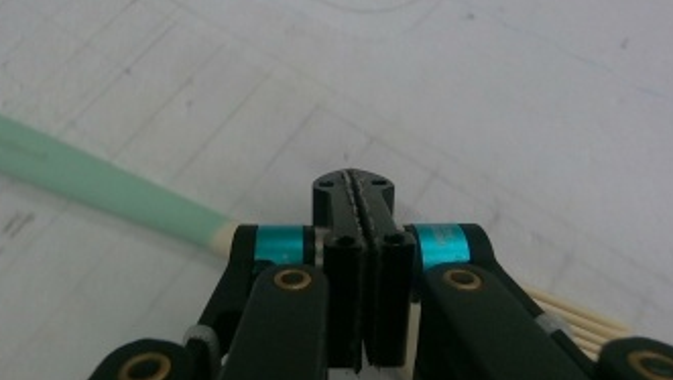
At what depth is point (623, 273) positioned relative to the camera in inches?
4.48

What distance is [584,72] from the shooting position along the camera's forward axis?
0.137 metres

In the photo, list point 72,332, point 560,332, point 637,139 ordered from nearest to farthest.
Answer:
point 560,332 < point 72,332 < point 637,139

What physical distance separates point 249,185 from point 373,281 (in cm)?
5.6

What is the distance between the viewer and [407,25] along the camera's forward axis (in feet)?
0.469

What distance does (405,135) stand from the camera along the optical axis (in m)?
0.127

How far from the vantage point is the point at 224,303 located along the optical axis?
7.0cm

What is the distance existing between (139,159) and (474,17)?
113 millimetres

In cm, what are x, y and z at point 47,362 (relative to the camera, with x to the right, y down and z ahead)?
(-7.0, 4.2, 10.1)

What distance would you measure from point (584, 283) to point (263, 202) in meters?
0.083

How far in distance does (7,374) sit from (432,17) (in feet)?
0.509

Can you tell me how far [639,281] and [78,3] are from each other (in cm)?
18.7

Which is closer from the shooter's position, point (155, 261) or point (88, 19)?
point (155, 261)

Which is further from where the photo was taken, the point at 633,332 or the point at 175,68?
the point at 175,68

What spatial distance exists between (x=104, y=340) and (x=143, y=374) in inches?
2.43

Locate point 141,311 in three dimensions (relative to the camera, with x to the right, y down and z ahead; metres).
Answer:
(-0.049, 0.030, 0.106)

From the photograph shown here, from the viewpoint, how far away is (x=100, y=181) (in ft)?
0.392

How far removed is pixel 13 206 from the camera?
0.116m

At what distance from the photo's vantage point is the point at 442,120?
12.9 centimetres

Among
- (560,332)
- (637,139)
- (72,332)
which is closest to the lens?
(560,332)

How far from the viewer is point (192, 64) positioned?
0.136 meters

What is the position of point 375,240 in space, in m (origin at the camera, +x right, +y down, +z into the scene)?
(0.006, 0.009, 0.077)

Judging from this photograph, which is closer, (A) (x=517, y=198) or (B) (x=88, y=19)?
(A) (x=517, y=198)
